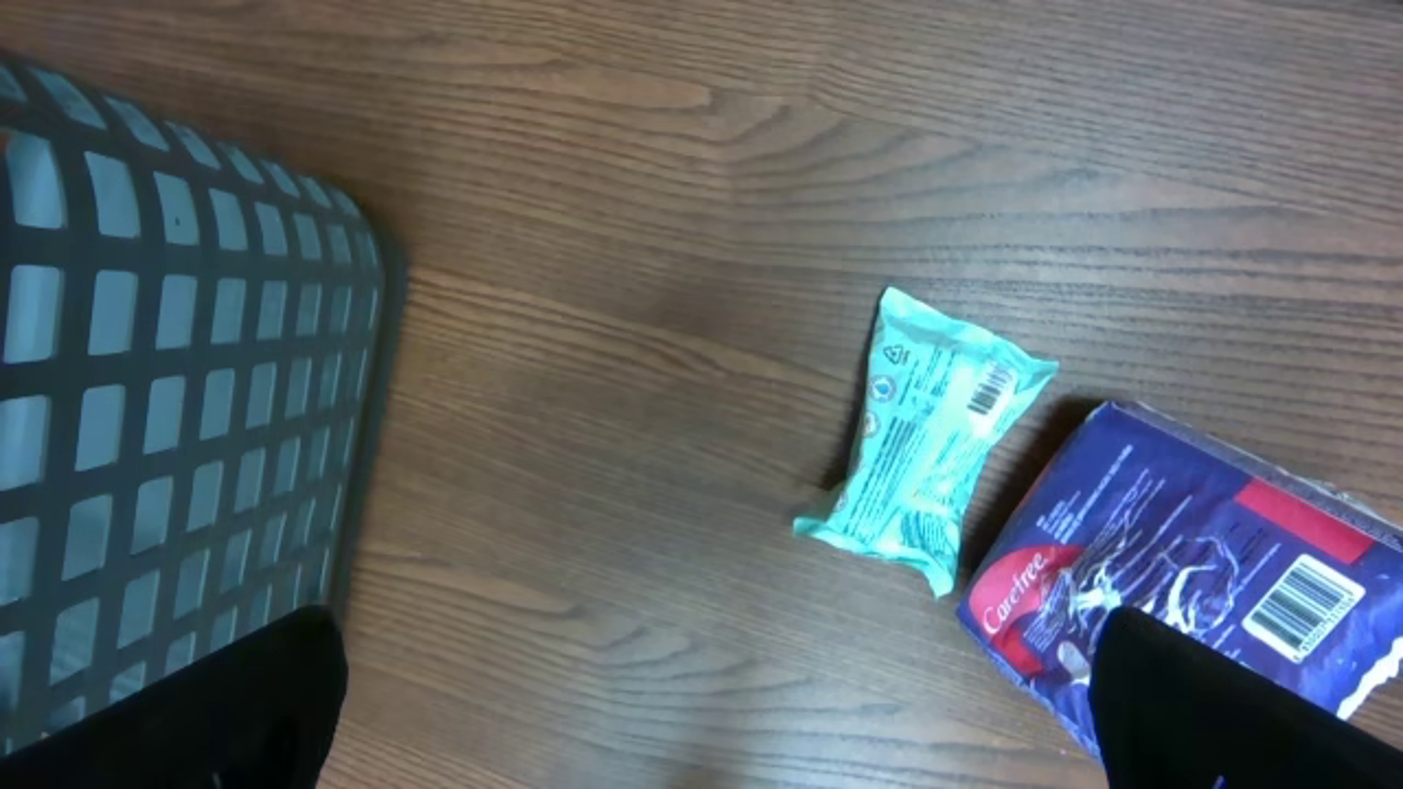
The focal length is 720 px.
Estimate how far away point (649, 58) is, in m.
0.360
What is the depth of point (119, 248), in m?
0.206
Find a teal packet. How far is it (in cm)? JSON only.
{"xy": [956, 382], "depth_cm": 32.6}
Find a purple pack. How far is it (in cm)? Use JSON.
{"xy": [1167, 527], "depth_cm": 26.8}
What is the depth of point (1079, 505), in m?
0.295
